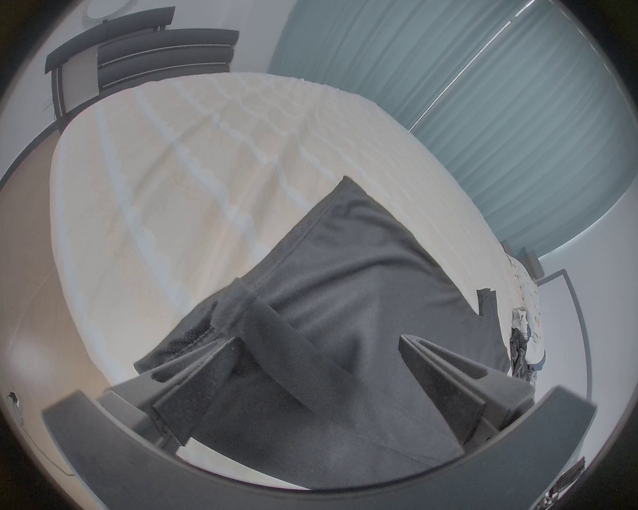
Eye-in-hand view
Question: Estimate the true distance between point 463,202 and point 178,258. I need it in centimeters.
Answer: Estimated: 100.2 cm.

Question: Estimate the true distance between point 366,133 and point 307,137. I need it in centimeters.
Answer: Estimated: 26.1 cm.

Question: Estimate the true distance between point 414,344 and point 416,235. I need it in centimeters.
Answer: Estimated: 23.7 cm.

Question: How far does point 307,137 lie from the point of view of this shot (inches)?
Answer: Estimated at 10.1 in.

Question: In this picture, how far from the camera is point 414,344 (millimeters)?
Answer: Approximately 75 mm.

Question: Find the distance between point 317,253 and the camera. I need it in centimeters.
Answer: It's roughly 15.9 cm from the lens.

